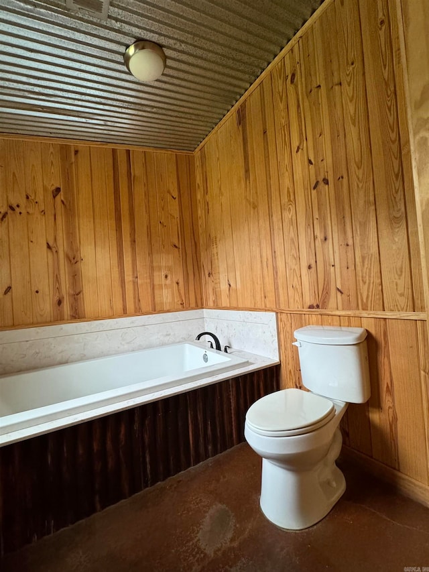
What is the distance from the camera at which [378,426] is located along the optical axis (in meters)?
1.40

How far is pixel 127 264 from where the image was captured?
8.55ft

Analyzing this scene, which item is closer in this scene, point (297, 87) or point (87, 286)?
point (297, 87)

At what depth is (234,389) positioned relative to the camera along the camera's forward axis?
1.80 metres

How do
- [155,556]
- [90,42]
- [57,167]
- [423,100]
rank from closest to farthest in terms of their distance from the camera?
[423,100], [155,556], [90,42], [57,167]

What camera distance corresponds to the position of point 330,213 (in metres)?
1.54

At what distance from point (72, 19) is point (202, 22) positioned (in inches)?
26.7

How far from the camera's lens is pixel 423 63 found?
0.89 metres

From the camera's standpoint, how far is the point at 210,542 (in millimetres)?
1153

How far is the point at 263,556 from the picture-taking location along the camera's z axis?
1.08 metres

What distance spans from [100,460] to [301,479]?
975 millimetres

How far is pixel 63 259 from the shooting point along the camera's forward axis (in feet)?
7.77

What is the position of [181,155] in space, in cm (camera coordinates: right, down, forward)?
(-34, -137, 288)

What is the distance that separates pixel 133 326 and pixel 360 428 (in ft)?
6.36

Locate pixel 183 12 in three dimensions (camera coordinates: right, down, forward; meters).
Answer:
(-0.16, -1.44, 1.43)

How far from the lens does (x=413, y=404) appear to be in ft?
4.14

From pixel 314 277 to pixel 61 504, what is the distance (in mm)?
1758

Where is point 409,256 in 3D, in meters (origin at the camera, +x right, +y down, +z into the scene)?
(0.88, -0.13, 1.23)

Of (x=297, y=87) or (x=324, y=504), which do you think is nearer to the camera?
(x=324, y=504)

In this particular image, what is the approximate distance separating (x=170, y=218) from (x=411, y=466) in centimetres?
257

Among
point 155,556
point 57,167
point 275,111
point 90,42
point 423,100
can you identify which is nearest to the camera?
point 423,100

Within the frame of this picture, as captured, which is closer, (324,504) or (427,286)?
(427,286)

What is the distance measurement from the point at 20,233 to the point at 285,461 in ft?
8.10
